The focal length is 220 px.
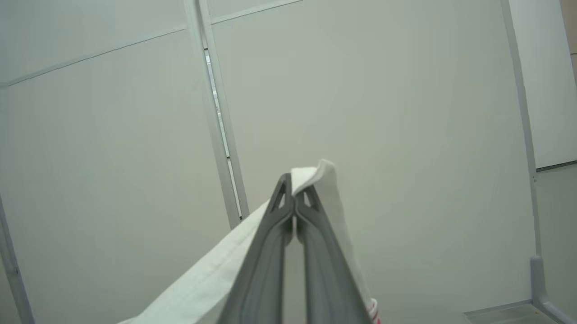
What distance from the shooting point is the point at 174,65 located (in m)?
0.702

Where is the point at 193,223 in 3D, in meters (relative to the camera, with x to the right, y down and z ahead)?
(-0.305, 0.204, 0.719)

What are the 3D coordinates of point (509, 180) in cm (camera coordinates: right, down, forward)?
(69.3, 6.2, 66.3)

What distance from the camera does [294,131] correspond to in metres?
0.680

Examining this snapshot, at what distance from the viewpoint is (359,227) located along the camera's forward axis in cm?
69.0

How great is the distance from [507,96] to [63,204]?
1.484 meters

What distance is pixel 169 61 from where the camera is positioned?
27.65 inches

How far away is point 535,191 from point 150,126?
1.240 metres

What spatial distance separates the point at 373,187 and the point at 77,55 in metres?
1.075

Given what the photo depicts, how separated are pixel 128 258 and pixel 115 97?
53.9 cm

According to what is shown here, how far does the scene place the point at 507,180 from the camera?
664mm

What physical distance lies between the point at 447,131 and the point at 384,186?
25.0 centimetres

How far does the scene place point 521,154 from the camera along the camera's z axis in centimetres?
65.3

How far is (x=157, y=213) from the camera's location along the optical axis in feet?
2.371

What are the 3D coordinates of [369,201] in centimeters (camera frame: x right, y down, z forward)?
(25.3, 12.6, 68.3)

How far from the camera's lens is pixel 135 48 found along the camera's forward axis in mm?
708

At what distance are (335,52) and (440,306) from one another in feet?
2.853

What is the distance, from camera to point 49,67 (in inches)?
28.57
